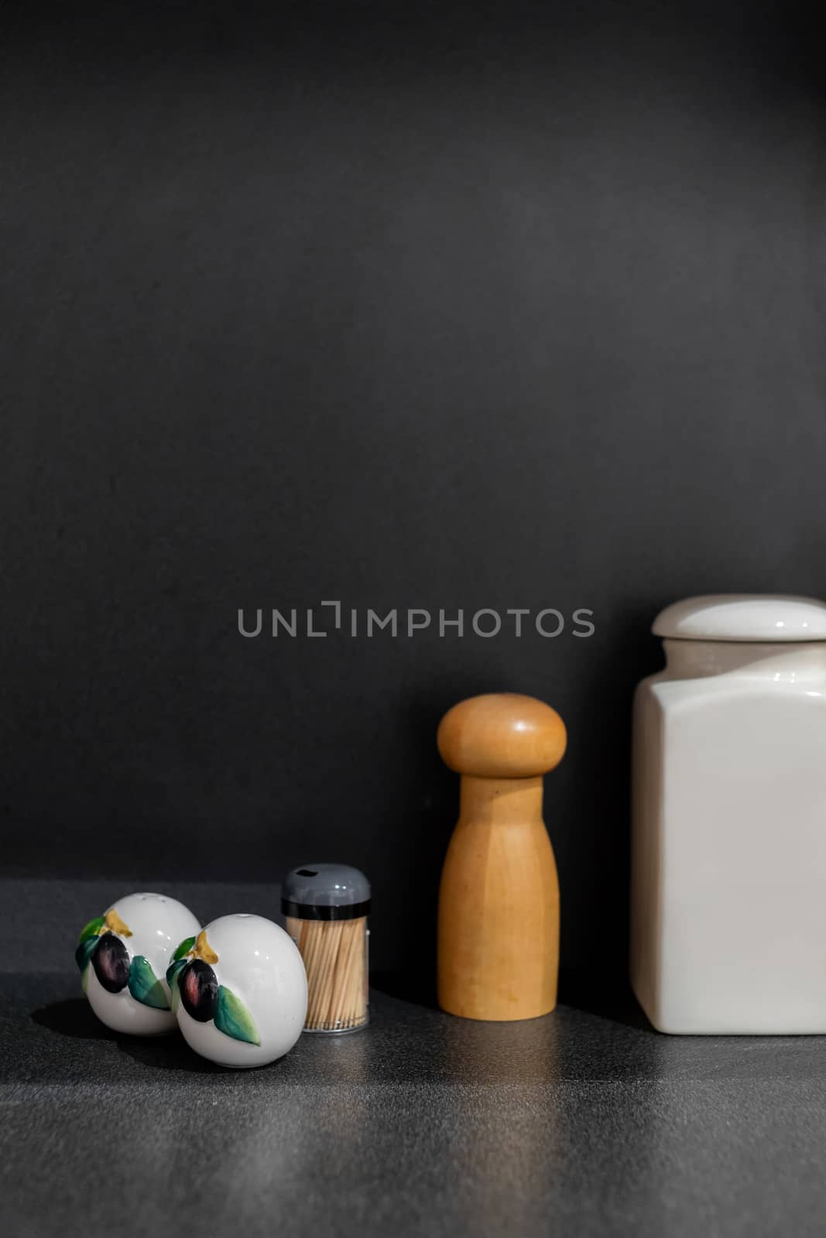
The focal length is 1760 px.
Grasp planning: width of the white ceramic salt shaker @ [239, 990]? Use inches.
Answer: 2.3 in
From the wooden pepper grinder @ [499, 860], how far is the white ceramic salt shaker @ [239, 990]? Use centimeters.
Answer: 14.6 cm
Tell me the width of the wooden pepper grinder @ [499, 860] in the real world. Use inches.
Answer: 2.1 in
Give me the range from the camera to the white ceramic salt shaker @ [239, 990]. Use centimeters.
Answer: 76.8 cm
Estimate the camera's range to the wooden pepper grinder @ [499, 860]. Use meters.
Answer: 0.842 m
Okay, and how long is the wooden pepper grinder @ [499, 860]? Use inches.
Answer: 6.2 in
